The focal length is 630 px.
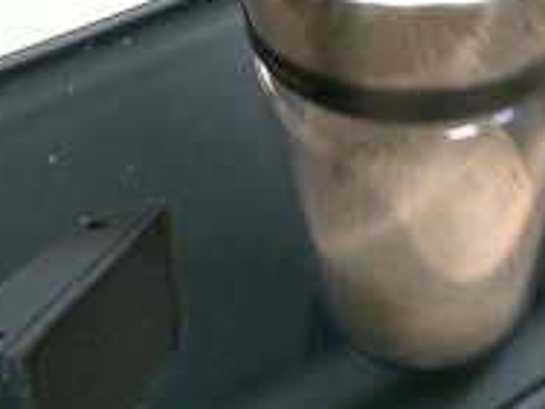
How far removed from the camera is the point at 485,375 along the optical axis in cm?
15.0

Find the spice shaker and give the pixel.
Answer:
(424,88)

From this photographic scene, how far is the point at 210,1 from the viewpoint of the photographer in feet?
0.846

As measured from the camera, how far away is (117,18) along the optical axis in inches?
9.96

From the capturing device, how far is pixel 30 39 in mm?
252
